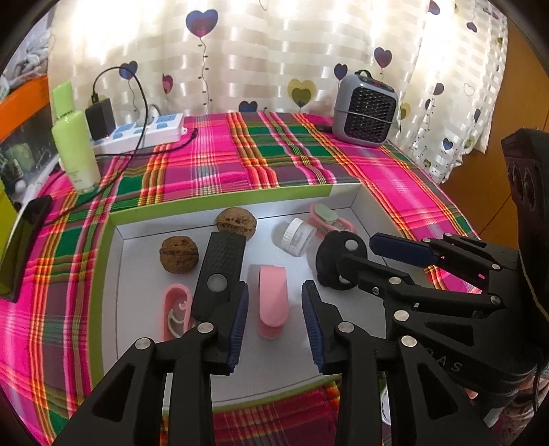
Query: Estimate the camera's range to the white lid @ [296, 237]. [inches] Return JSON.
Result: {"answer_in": 6.3}
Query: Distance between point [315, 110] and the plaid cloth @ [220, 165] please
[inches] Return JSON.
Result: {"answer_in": 13.4}
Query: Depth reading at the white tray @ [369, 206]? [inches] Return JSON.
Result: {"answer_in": 7.6}
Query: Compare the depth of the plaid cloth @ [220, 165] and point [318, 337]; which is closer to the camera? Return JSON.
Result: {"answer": "point [318, 337]"}
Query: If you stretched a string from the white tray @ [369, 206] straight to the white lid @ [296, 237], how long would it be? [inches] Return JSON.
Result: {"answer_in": 3.5}
